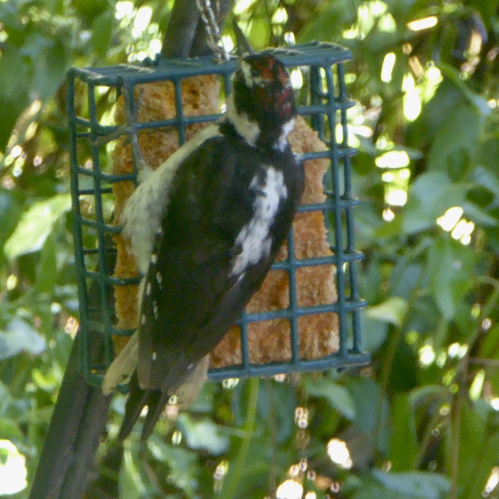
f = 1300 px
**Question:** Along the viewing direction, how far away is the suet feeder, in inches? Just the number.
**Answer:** 22.9

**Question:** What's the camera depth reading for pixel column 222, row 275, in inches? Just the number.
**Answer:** 21.9

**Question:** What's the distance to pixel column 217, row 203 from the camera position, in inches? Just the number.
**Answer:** 21.9

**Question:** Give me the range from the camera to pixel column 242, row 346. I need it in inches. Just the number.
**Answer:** 22.7

